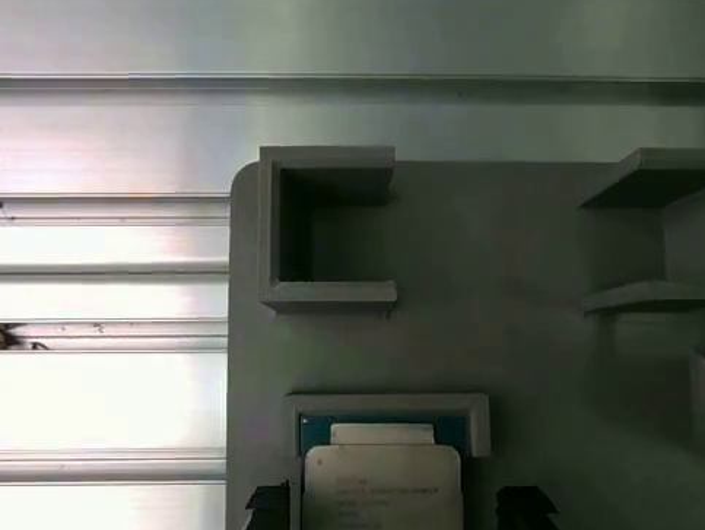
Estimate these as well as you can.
[INFO] distance camera to the cpu: 153 millimetres
[INFO] grey tray visible: Yes
[INFO] the surface at column 168, row 174 depth estimate: 186 millimetres
